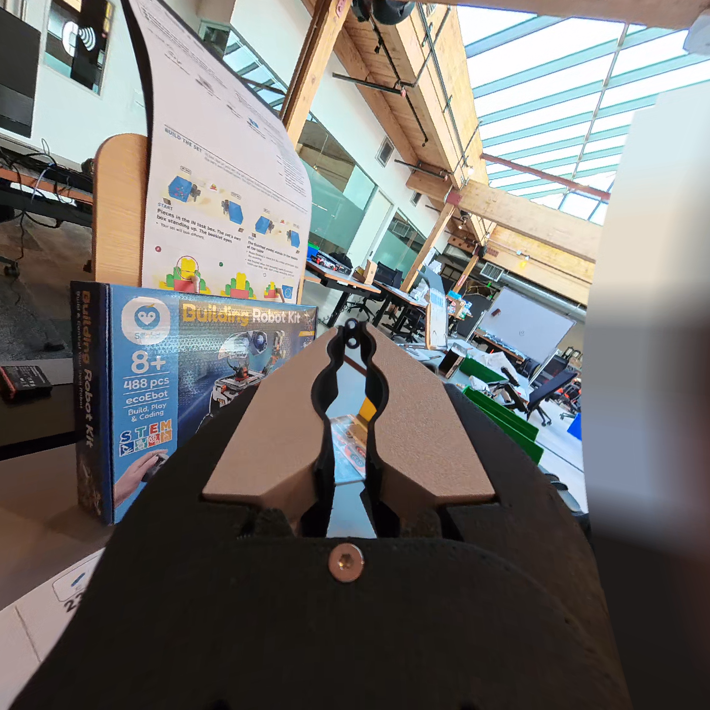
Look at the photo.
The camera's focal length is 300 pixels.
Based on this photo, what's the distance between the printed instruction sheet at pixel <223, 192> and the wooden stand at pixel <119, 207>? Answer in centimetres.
13.0 cm

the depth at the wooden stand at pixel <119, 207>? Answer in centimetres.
30.9 cm

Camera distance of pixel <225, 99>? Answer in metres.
0.404 m

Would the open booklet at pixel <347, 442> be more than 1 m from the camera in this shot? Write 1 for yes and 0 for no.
0

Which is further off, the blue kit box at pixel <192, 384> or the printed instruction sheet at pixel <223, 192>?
The printed instruction sheet

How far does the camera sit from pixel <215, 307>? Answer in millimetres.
340 mm

